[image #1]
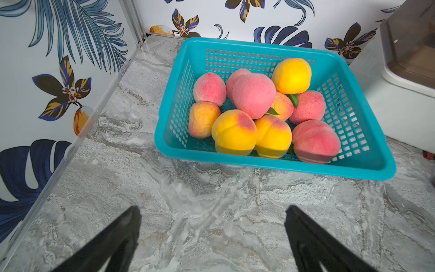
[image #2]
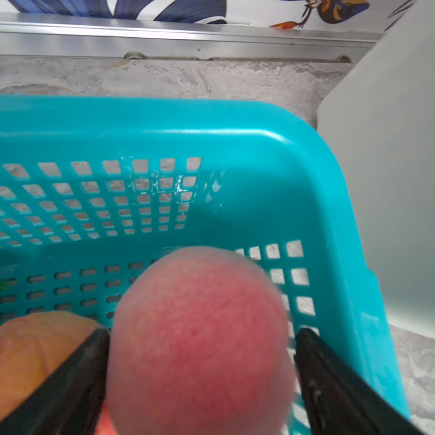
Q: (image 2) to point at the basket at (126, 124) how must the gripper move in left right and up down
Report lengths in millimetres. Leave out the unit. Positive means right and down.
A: [-25, -75]
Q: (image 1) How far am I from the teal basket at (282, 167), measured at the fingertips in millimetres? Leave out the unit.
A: 149
